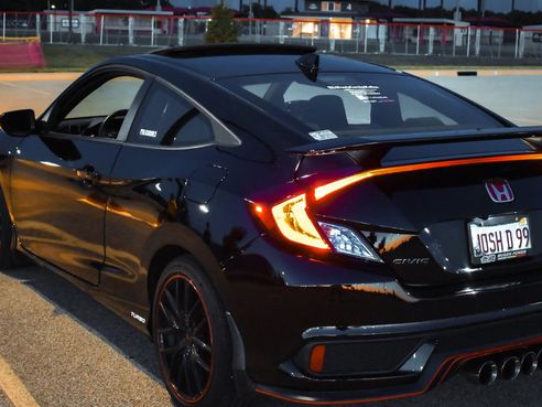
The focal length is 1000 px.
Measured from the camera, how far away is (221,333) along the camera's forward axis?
3942mm

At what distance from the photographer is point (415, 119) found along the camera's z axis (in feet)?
15.7

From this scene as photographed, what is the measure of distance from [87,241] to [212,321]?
1386 millimetres

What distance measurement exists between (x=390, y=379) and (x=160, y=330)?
3.97 feet

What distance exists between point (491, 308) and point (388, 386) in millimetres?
505

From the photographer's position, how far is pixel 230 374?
157 inches

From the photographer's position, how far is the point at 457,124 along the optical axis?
15.6 ft

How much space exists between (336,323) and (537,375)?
64.5 inches

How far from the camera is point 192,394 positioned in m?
4.22

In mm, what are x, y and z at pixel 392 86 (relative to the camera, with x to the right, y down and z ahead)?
(618, -593, 5051)

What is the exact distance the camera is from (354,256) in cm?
364

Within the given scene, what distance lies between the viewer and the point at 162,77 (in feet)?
15.8

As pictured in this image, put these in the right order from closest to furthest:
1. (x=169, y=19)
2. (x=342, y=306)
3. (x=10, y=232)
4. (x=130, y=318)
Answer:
(x=342, y=306) → (x=130, y=318) → (x=10, y=232) → (x=169, y=19)

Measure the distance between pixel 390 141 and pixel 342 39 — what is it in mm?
51211

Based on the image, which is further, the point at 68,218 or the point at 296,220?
the point at 68,218

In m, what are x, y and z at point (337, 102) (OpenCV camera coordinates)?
(0.31, -0.47, 4.65)

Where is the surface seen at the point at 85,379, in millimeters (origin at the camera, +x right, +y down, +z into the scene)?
(-877, 833, 4749)

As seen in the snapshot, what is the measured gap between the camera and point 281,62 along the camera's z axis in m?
5.04

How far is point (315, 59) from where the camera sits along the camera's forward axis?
5004 millimetres

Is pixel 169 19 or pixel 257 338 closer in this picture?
pixel 257 338

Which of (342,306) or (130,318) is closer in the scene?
(342,306)

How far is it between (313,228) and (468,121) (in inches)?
58.1

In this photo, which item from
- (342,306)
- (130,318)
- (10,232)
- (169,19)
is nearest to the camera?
(342,306)
